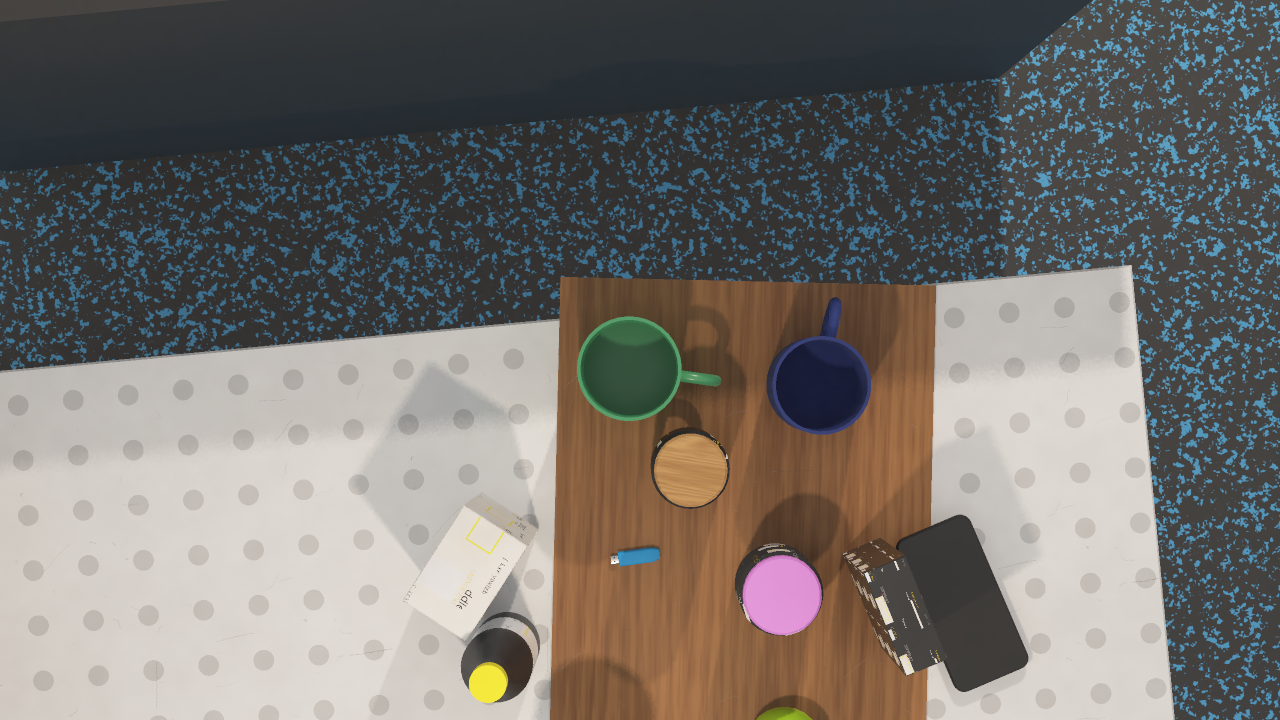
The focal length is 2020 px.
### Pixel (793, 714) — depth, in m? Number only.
1.80

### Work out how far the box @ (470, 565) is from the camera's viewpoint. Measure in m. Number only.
1.66

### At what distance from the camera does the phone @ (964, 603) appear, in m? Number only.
1.83

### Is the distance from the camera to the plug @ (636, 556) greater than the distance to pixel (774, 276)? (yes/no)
No

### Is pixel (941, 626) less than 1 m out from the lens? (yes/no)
No

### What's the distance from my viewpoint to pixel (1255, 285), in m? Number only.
2.46

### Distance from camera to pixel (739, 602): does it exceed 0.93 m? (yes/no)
Yes

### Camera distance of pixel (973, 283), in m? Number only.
1.84

